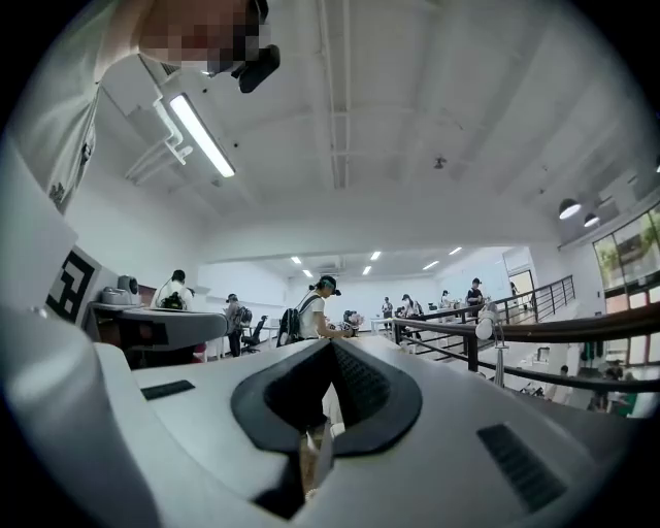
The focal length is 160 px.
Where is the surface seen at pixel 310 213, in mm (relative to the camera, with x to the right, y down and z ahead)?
(-381, -858, 2694)

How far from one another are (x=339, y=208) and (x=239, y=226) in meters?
1.956

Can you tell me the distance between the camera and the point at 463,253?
4685mm

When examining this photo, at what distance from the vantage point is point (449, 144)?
6.297ft

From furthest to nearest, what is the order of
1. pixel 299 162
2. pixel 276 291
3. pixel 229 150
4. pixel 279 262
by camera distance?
pixel 276 291
pixel 279 262
pixel 299 162
pixel 229 150

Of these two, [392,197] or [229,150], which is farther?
[392,197]

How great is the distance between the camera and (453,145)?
1.918 m

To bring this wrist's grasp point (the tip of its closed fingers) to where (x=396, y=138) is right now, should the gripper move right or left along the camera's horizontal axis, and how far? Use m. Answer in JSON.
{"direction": "right", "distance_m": 1.015}

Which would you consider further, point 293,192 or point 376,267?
point 376,267

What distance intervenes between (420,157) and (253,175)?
296.5cm

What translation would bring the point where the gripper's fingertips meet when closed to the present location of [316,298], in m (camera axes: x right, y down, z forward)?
(-0.142, 0.285, 1.297)

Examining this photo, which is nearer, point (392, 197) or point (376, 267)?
point (392, 197)

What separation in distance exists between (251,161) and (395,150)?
236.7 cm

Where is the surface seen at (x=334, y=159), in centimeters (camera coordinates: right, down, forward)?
(3.7, -160.4, 217.2)

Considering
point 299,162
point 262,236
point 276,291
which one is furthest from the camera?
point 276,291

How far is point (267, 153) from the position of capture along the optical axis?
1997mm

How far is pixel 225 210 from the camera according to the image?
9.424 feet

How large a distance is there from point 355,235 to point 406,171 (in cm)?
156.1

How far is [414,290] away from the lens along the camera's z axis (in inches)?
199.82

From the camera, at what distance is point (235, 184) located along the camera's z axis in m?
2.190

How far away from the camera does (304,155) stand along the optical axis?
2.126 meters

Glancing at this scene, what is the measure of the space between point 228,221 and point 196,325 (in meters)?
3.470

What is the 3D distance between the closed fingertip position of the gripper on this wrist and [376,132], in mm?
2740

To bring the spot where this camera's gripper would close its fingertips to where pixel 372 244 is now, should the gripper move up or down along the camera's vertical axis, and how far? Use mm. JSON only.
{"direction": "up", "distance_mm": 334}

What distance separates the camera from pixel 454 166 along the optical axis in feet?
7.696

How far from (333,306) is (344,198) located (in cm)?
357.4

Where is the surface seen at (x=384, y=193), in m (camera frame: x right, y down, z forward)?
(0.981, -1.298, 2.722)
